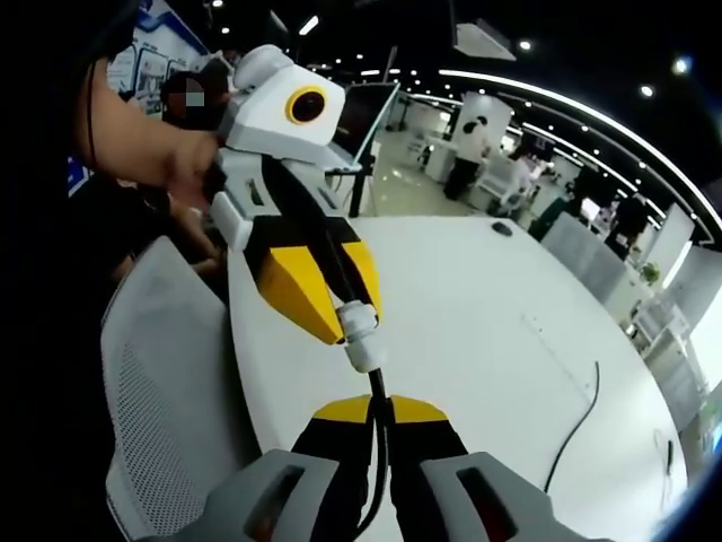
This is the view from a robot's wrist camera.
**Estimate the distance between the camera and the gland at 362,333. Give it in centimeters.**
10.1cm

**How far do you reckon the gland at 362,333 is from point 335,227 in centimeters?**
6.0cm

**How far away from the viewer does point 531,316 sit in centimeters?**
49.3cm

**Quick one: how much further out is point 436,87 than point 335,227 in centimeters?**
409.5cm

